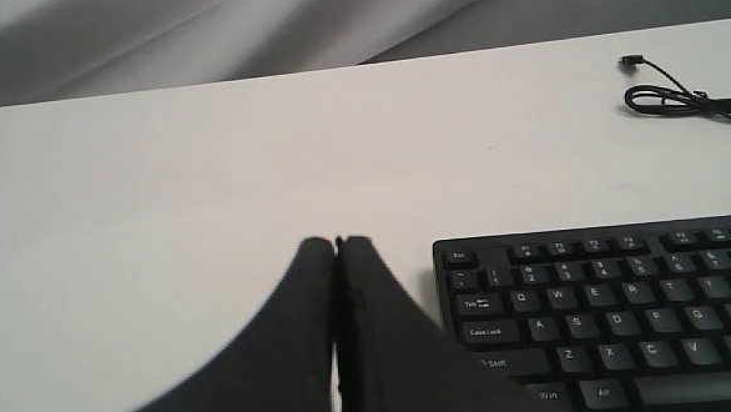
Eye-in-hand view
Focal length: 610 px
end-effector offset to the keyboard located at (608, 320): Right by 137 mm, down by 119 mm, forward by 157 mm.
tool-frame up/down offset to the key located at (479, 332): Down by 126 mm.
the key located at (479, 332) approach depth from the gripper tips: 157 mm.
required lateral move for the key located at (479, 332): Right.
